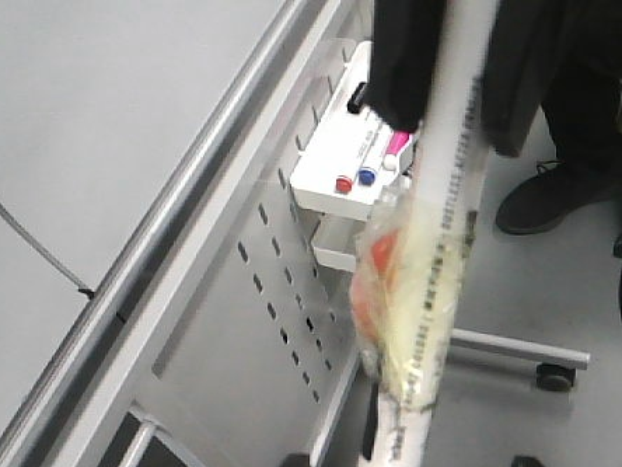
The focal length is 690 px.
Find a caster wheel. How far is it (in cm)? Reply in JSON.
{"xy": [554, 377], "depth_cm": 118.4}
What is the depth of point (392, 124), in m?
0.13
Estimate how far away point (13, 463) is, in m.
0.33
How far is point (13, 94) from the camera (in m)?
0.30
